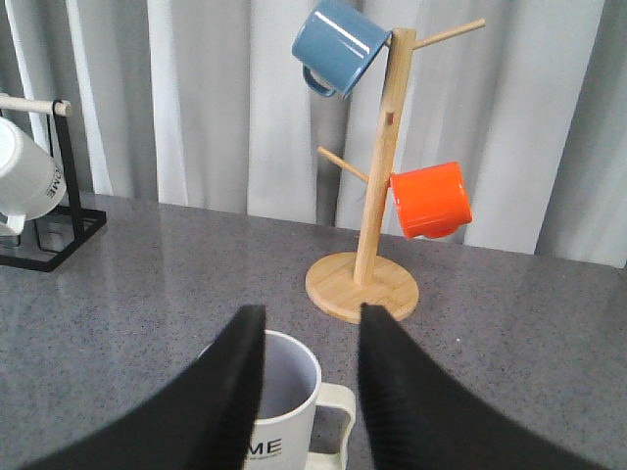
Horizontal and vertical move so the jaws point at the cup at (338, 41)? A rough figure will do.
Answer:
right 2 cm and up 7 cm
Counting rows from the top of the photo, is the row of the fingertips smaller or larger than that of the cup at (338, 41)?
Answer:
larger
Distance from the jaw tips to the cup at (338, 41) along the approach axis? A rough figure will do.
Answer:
36 cm
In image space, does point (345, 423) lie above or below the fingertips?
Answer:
below
